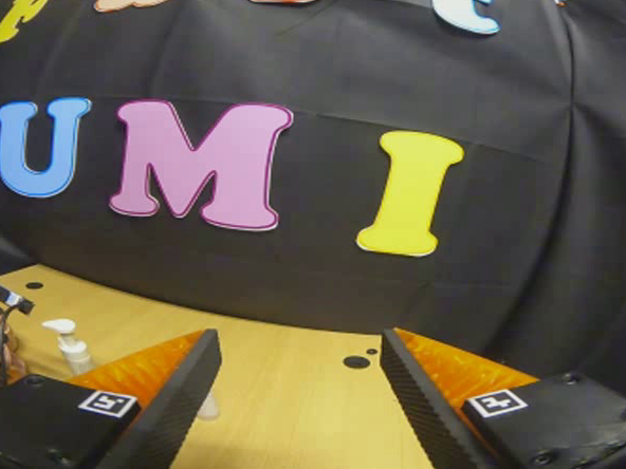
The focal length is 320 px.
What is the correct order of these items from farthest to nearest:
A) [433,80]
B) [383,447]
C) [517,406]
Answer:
1. [433,80]
2. [383,447]
3. [517,406]

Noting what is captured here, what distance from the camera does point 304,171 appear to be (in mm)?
576

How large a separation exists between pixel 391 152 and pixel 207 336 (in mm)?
515

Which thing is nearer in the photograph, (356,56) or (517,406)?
(517,406)

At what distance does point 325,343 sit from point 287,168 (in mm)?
432

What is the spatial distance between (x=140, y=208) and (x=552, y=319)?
0.96m

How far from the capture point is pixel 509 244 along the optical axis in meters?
0.59

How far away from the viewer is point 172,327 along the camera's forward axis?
0.65 meters

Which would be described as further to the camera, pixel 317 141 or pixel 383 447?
pixel 317 141

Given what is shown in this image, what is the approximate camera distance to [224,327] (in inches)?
27.18

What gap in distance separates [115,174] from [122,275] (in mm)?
270

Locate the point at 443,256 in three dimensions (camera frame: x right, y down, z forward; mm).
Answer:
(264, 50, 608)

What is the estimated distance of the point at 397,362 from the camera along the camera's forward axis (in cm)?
12.1

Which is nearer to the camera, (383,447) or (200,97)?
(383,447)

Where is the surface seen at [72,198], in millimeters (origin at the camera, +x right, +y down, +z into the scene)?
(-581, -98, 601)

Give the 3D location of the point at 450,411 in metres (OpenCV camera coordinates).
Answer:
(0.042, 0.061, 0.074)

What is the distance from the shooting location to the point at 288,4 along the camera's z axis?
0.48 m

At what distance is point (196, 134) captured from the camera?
557mm

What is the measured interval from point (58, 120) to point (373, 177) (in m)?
0.77

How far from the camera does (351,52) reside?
506 millimetres

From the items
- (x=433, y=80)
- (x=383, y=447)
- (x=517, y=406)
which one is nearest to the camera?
(x=517, y=406)

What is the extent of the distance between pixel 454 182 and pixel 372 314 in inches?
13.79

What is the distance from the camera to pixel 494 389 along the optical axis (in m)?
0.08
